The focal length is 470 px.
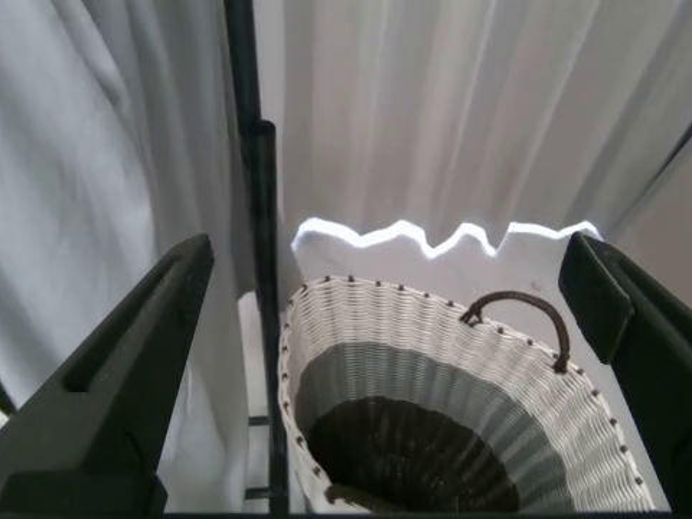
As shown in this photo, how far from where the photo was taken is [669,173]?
1.131 m

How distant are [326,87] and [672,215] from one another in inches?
34.60

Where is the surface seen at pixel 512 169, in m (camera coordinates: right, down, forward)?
(0.449, -0.243, 1.238)

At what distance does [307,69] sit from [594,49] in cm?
64.1

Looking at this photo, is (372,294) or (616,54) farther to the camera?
(616,54)

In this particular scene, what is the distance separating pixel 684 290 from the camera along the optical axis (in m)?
1.062

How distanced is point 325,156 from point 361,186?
0.466 feet

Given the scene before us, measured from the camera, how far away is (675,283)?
1081mm

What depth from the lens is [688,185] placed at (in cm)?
106.8

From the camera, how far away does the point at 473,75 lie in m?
1.017

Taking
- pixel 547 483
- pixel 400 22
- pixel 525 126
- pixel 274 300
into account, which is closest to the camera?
pixel 274 300

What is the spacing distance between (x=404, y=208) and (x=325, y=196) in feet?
0.772

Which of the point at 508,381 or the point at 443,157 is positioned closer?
the point at 508,381

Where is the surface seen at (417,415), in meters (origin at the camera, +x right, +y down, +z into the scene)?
(0.133, 0.291, 0.860)

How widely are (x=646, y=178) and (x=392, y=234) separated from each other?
2.496 ft

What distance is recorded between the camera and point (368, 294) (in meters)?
0.690

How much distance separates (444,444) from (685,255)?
2.422 feet

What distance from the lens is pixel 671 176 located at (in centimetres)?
112.1

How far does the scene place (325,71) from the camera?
0.987 meters

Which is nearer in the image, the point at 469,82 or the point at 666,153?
the point at 469,82

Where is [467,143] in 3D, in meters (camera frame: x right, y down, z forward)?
(0.303, -0.289, 1.146)

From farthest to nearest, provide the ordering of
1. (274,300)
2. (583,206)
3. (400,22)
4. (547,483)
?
(583,206), (400,22), (547,483), (274,300)

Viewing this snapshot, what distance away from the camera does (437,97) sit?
1.069m
